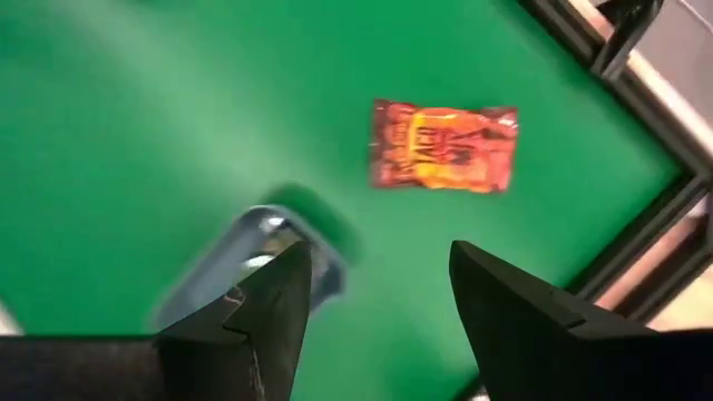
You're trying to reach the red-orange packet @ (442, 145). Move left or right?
right

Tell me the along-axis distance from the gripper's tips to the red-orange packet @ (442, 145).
about 8.6 inches

